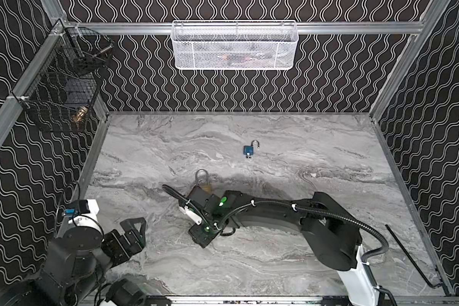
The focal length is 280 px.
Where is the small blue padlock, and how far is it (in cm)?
(248, 149), 109.0 cm
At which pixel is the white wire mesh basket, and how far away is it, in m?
(214, 47), 0.616 m
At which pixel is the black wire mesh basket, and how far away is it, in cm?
(61, 95), 95.6 cm
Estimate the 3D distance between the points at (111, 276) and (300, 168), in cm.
71.5
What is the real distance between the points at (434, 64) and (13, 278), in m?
1.375
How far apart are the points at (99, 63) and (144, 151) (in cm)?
35.9
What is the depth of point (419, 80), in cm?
100.3
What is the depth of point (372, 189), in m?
1.000
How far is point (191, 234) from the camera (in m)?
0.781
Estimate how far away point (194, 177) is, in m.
1.028
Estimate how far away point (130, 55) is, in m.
1.059
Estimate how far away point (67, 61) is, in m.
1.005
